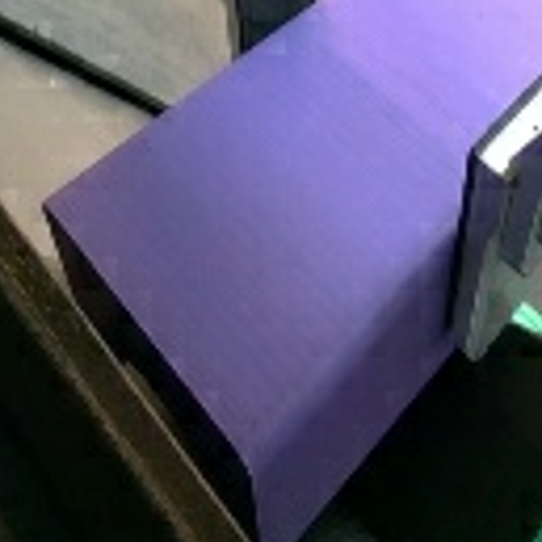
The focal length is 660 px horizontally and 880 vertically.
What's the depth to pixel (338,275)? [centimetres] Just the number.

11.4

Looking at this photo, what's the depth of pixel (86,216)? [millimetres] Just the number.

125

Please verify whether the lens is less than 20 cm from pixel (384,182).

Yes.

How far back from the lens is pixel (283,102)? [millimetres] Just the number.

137

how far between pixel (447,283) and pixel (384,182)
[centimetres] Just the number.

1.9

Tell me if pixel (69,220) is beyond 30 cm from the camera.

No.

